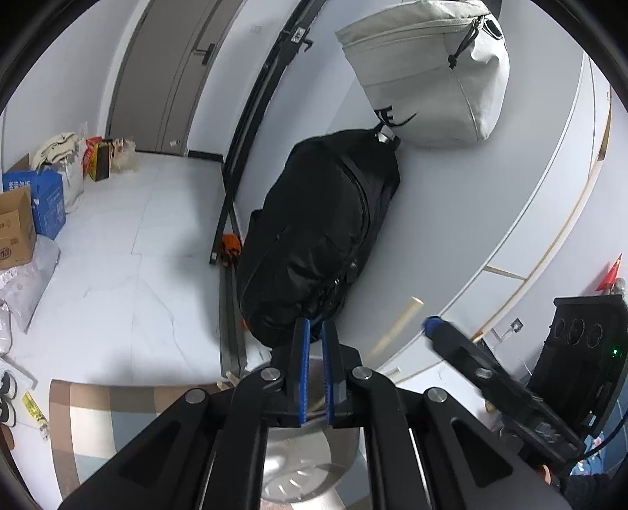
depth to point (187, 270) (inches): 36.7
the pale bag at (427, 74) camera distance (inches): 7.3
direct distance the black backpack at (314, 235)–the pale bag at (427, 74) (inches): 10.7
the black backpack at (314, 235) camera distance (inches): 13.8
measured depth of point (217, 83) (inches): 58.6
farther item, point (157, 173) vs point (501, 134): point (157, 173)
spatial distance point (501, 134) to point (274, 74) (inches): 26.1
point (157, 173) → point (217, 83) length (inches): 37.0
